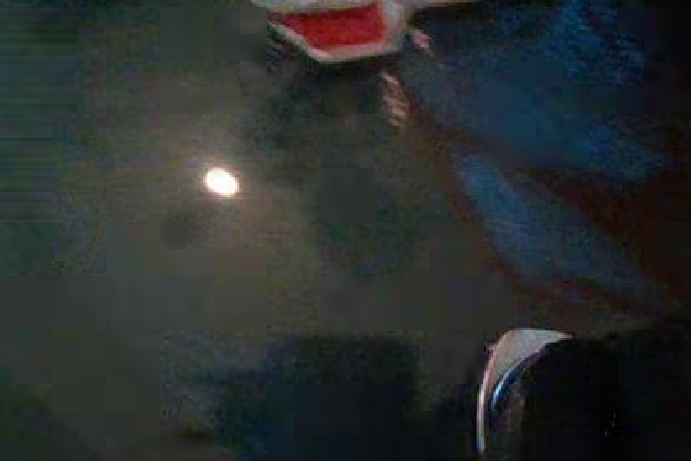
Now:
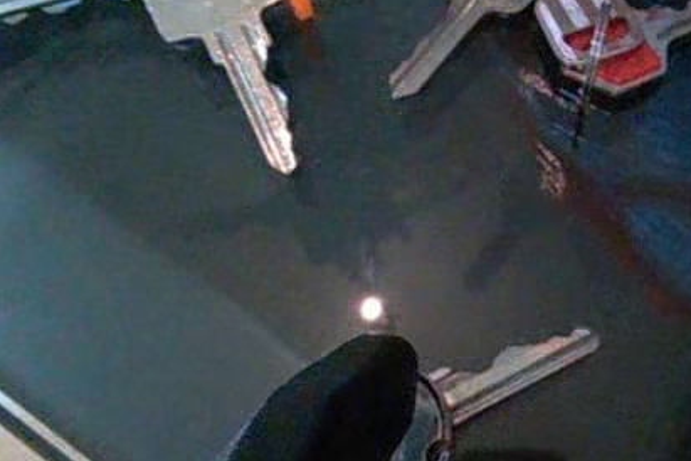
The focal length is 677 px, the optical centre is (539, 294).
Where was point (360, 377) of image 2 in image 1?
on the gripper
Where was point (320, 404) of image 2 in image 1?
on the gripper
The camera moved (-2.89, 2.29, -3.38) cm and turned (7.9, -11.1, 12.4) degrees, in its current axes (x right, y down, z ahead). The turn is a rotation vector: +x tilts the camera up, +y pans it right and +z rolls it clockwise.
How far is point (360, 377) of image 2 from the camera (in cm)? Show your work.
In image 1: it moves with the camera, so can't triangulate
Estimated depth ≈ 8.4 cm
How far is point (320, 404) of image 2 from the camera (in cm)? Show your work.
In image 1: it moves with the camera, so can't triangulate
Estimated depth ≈ 7.5 cm
